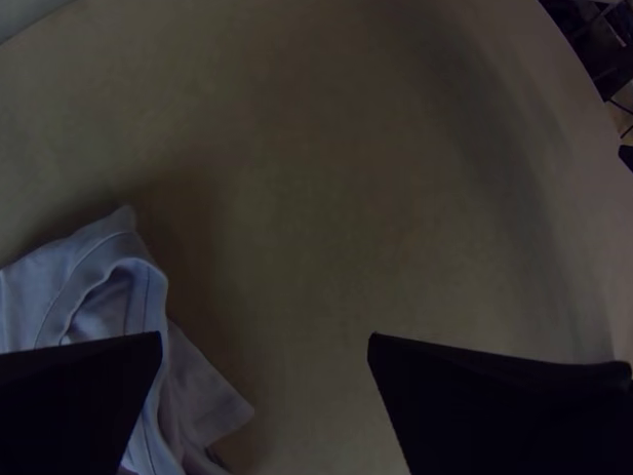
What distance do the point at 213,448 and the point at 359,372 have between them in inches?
4.38

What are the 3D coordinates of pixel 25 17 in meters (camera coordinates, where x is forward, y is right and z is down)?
(0.198, -0.260, -0.216)

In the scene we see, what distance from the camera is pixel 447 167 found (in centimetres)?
27.4

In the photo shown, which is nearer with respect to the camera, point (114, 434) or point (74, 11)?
point (114, 434)

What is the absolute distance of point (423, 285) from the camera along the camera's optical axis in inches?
9.88

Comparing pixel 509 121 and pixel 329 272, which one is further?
pixel 509 121

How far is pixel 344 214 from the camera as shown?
244 millimetres

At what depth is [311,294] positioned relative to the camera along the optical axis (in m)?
0.229

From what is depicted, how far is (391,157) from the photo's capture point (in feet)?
0.858

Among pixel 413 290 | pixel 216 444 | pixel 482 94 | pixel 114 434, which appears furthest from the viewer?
pixel 482 94

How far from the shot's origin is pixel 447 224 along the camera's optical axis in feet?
0.868

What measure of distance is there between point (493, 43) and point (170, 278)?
16.13 inches

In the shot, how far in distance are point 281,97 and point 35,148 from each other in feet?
0.624

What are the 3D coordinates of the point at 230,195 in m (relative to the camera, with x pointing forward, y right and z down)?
(0.226, -0.056, -0.028)

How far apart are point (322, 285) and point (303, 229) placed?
0.129 feet

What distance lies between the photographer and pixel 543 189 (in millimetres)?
306

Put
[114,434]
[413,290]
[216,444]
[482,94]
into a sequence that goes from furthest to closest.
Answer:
[482,94], [413,290], [216,444], [114,434]

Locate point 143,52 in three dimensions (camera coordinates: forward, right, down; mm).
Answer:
(228, -130, -149)

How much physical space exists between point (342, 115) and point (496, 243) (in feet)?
0.542

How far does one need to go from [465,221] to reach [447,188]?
3.0 centimetres

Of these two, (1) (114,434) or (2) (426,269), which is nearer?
(1) (114,434)

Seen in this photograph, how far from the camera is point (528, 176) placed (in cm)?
30.2

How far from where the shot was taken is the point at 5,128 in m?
0.188
